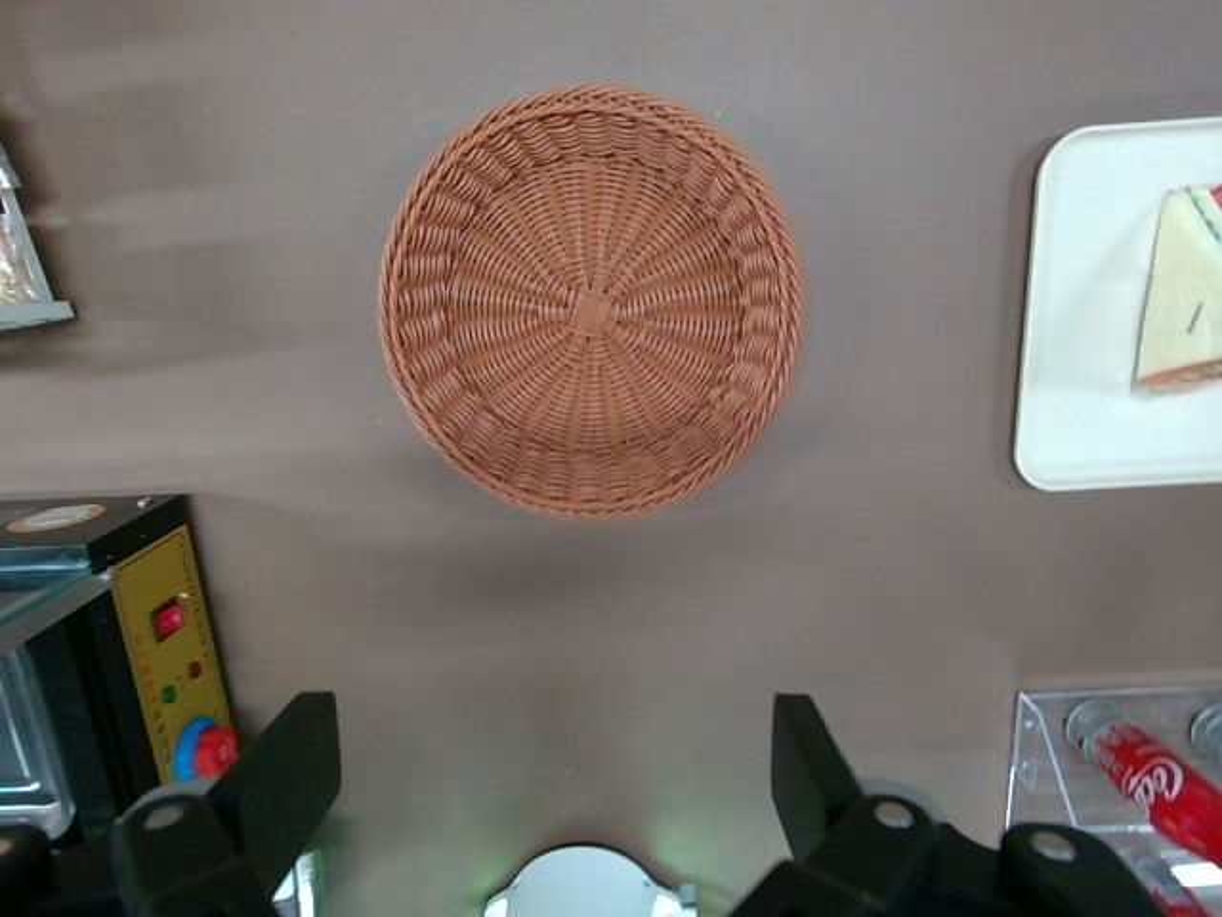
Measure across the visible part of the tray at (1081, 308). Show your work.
True size ≈ 26.8 cm
Opposite edges: (1117, 125), (1117, 486)
Size in the image = 486 − 125 = 361 px
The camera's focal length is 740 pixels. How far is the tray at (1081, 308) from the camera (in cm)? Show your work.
Depth = focal length × true size / size in the image = 740 × 26.8 / 361 = 54.9 cm
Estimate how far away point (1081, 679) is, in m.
0.639
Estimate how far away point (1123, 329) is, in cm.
55.6
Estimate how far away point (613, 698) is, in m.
0.655
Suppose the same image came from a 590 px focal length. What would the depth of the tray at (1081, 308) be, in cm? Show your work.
Depth = focal length × true size / size in the image = 590 × 26.8 / 361 = 43.8 cm
